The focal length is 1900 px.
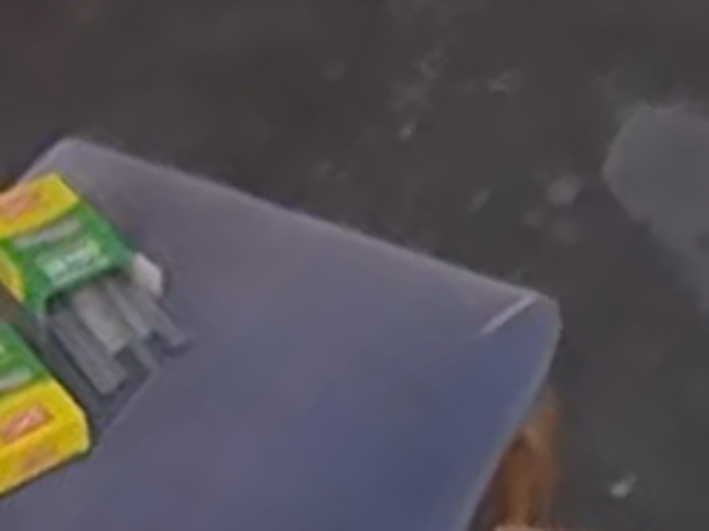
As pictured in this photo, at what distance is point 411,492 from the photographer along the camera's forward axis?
1255mm

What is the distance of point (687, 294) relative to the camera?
8.035 ft

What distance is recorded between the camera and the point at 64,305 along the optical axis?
1.38 m

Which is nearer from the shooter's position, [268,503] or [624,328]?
[268,503]

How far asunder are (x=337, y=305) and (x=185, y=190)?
0.18 metres

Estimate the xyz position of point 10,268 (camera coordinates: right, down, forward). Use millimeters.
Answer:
(-244, 2, 1390)

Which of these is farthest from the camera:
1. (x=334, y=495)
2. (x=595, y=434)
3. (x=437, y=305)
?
(x=595, y=434)

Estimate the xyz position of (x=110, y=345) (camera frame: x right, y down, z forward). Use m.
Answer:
(-0.170, 0.056, 1.363)

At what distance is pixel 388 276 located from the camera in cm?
144.1

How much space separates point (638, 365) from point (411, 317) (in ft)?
3.48

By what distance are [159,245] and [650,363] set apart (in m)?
1.12

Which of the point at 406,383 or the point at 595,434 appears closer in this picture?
the point at 406,383

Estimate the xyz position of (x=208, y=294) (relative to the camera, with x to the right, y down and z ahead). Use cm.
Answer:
(-10.5, 2.1, 139.3)

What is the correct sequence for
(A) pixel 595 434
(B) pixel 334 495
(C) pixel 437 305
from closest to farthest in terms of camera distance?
(B) pixel 334 495
(C) pixel 437 305
(A) pixel 595 434

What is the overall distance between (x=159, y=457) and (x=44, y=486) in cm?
7.7

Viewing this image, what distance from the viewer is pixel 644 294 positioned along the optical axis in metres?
2.46

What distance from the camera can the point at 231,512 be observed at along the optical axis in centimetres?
128.0

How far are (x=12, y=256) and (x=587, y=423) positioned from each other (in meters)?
1.13

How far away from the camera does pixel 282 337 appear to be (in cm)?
136.7

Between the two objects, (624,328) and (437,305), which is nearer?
(437,305)

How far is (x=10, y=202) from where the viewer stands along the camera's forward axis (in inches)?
56.84

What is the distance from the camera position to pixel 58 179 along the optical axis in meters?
1.44

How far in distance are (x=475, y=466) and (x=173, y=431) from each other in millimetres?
208
